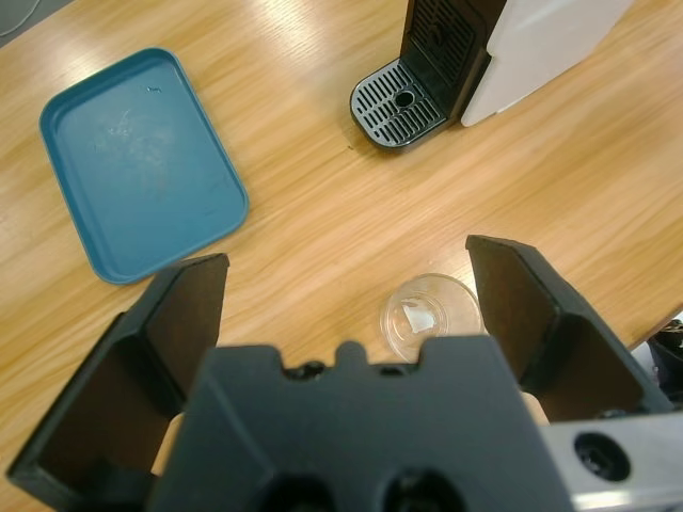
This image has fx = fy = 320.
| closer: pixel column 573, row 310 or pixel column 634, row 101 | Pixel column 573, row 310. |
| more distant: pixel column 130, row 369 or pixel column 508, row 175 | Pixel column 508, row 175. |
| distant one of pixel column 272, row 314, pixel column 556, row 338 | Pixel column 272, row 314. |
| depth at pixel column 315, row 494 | 4.2 centimeters. |
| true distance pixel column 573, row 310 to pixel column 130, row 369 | 10.2 centimeters. |
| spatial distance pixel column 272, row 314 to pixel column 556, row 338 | 27.4 centimeters. |
